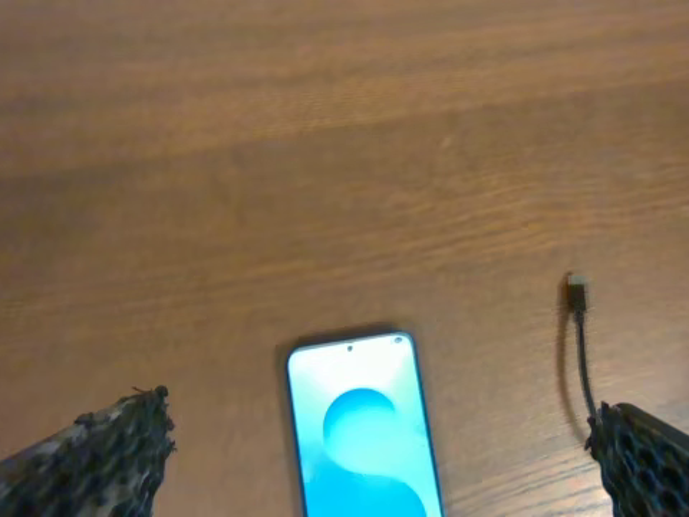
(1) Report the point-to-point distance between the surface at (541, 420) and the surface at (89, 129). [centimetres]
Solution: 32.8
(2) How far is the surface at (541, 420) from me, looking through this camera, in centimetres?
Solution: 27.4
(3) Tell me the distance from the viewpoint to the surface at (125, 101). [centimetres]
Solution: 30.4
